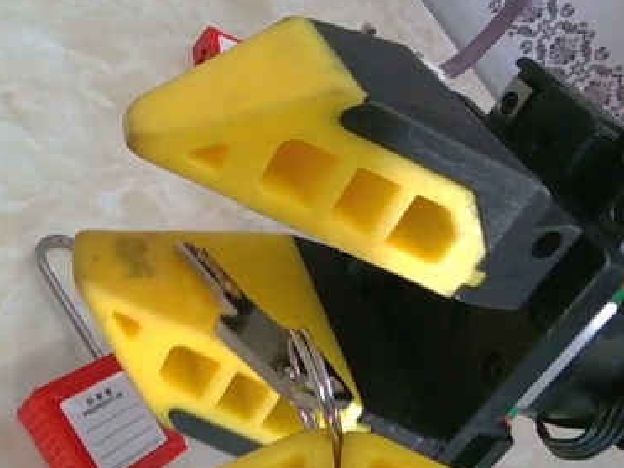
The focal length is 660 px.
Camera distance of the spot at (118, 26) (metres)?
0.381 metres
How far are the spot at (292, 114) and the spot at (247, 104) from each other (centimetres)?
0.8 centimetres
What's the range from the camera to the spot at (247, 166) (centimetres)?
10.6 centimetres
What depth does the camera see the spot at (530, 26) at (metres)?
0.710 metres
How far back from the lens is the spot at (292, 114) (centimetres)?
10.1 centimetres
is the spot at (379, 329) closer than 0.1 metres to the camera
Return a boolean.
false
